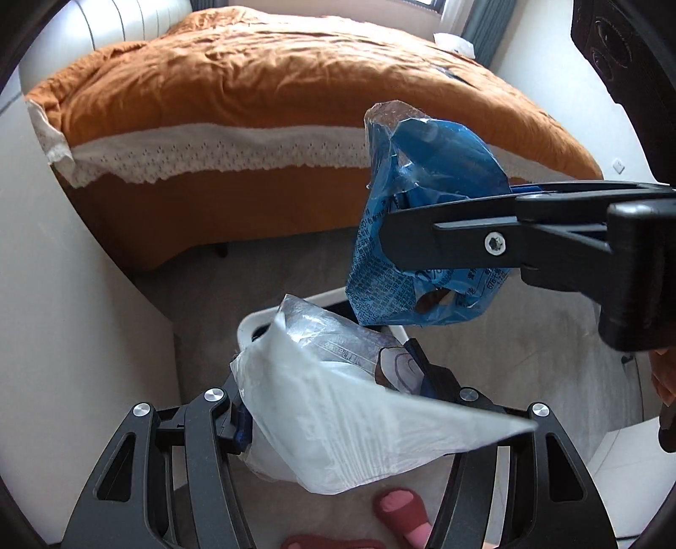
The camera's distance to the spot at pixel (336, 225) is greater than its distance to the spot at pixel (467, 213) by 55.7cm.
The distance from the camera to the spot at pixel (124, 249) is 41.8cm.
The estimated depth of the spot at pixel (385, 127) from the camera is 8.0cm.
The estimated depth of the spot at pixel (445, 70) from the camera is 48.4cm.
The camera is separated from the spot at pixel (368, 244) by 9.9cm.
The spot at pixel (519, 402) has a depth from the camera of 60.2cm.
